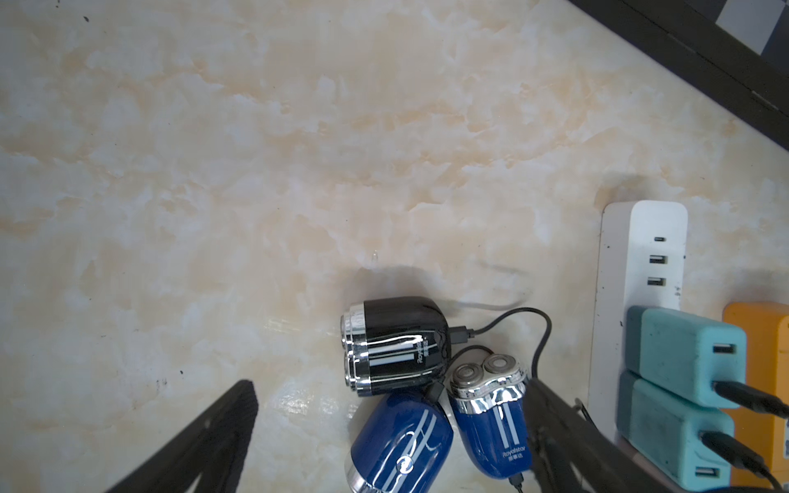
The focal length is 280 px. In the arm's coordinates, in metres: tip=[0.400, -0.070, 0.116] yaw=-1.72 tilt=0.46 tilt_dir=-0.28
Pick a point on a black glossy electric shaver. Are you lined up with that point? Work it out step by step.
Black glossy electric shaver: at (397, 346)
Where the gripper would land: (382, 327)
Gap right in the image ~ 0.010 m
Gap up in the image ~ -0.011 m
Image right, in the arm's axes = (cos(yaw), sin(yaw)) = (cos(-1.72), sin(-1.72)) = (-0.149, -0.989)
Image up, in the arm's axes = (-sin(yaw), cos(yaw)) = (0.989, -0.149)
Move = gap right * image right + gap up * image up = 0.010 * (-0.149, -0.989) + (-0.011) * (0.989, -0.149) = (-0.012, -0.008) m
New position = tip + move = (0.400, -0.070) + (-0.012, -0.008) = (0.388, -0.078) m
Length of the move = sqrt((-0.012)**2 + (-0.008)**2) = 0.014 m
Lined up (within 0.02 m)? 0.014 < 0.02, so yes
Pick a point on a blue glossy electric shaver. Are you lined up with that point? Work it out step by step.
Blue glossy electric shaver: at (492, 409)
Where the gripper would land: (382, 327)
Gap right in the image ~ 0.068 m
Gap up in the image ~ -0.047 m
Image right, in the arm's axes = (cos(yaw), sin(yaw)) = (cos(-1.72), sin(-1.72)) = (-0.149, -0.989)
Image up, in the arm's axes = (-sin(yaw), cos(yaw)) = (0.989, -0.149)
Move = gap right * image right + gap up * image up = 0.068 * (-0.149, -0.989) + (-0.047) * (0.989, -0.149) = (-0.057, -0.060) m
New position = tip + move = (0.400, -0.070) + (-0.057, -0.060) = (0.343, -0.130) m
Length of the move = sqrt((-0.057)**2 + (-0.060)**2) = 0.083 m
Lined up (within 0.02 m)? 0.083 >= 0.02, so no
